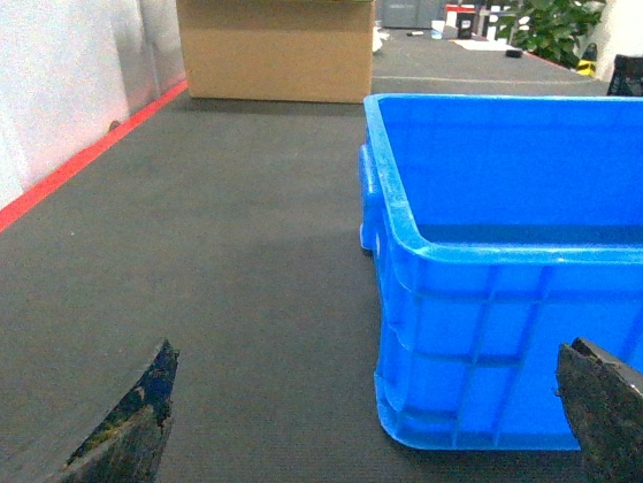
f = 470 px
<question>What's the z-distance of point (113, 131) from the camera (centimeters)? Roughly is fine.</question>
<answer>That's 96 centimeters.</answer>
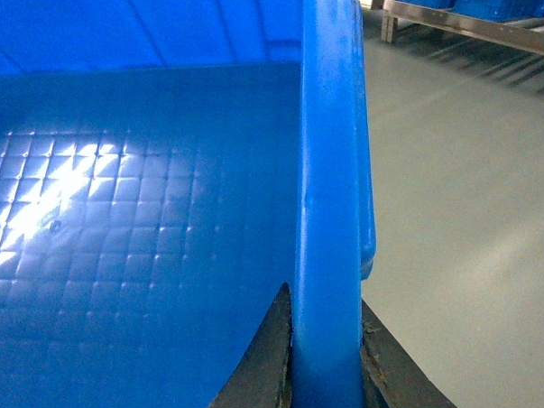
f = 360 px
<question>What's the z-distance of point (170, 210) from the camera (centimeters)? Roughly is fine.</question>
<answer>That's 27 centimeters.</answer>
